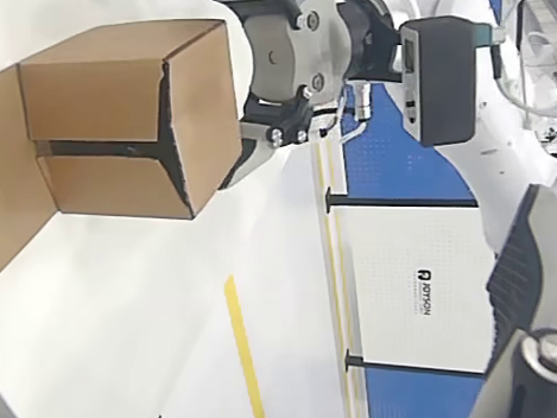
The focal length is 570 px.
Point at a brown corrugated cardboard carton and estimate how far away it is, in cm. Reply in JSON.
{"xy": [120, 118], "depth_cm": 25.2}
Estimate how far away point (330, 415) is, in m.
3.774
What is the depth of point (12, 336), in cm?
26.4
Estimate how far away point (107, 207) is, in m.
0.281
